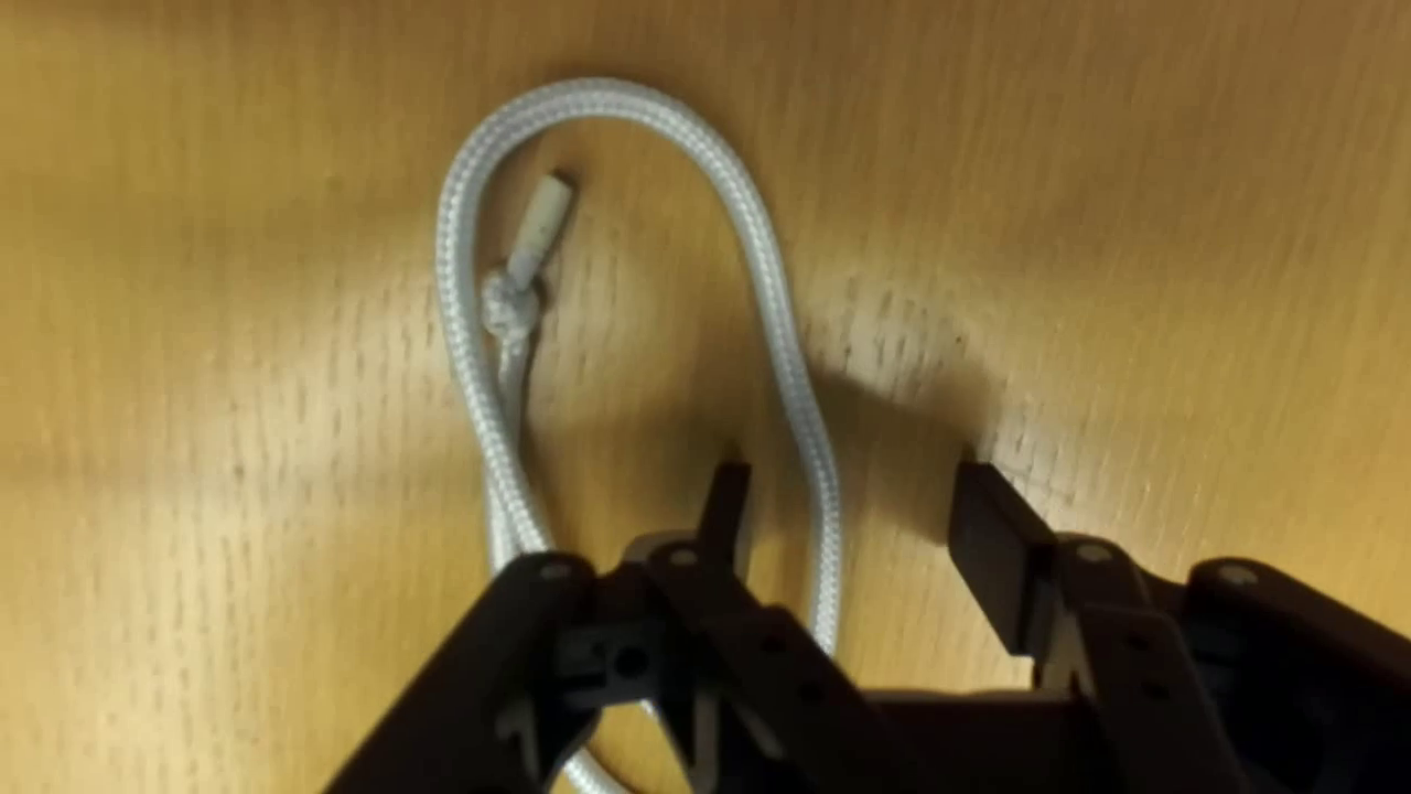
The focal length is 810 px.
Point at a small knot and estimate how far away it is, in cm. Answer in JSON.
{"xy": [507, 301], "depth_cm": 14.3}
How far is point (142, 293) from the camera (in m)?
0.150
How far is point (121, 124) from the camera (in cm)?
14.2
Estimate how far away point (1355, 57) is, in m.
0.153
